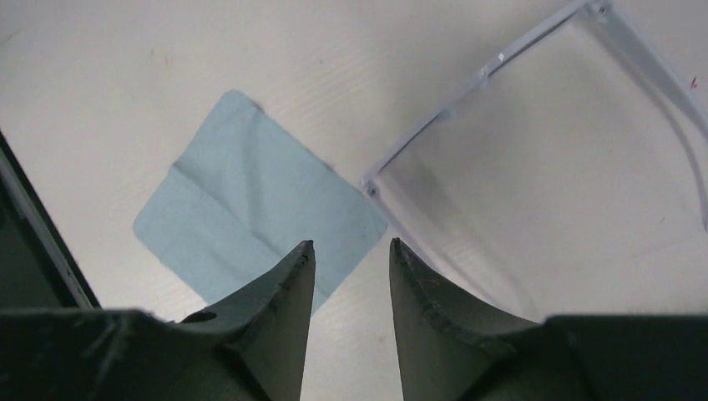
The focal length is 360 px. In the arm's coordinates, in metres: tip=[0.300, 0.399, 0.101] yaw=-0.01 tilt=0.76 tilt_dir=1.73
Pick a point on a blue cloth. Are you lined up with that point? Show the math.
Blue cloth: pixel (249, 196)
Spot straight below the gripper: (373, 214)
Error right in the image: about -0.084 m
Error up in the image: about 0.010 m
Image right, in the arm's axes = (cos(yaw), sin(yaw)) = (cos(-0.01), sin(-0.01)) = (1.000, -0.010)
Image up, in the arm's axes = (-sin(yaw), cos(yaw)) = (0.010, 1.000)
Move = error right * image right + error up * image up = -0.084 * (1.000, -0.010) + 0.010 * (0.010, 1.000) = (-0.084, 0.011) m
Goal = tip + move = (0.300, 0.399) + (-0.084, 0.011) = (0.216, 0.410) m
Length of the move = sqrt((-0.084)^2 + 0.011^2) = 0.085 m
Lined up (within 0.02 m)? 0.085 >= 0.02, so no
